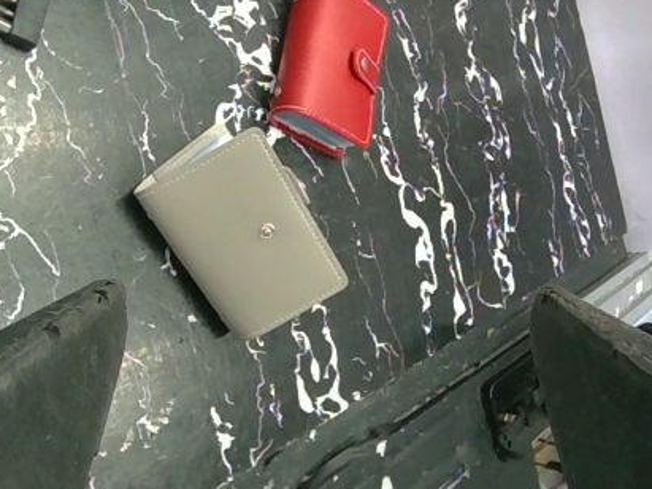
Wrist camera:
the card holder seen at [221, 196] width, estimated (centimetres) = 7.6
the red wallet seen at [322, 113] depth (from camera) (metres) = 0.435
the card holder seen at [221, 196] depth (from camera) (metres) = 0.366
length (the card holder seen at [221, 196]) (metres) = 0.117
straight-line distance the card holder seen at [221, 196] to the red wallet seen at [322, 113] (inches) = 4.0
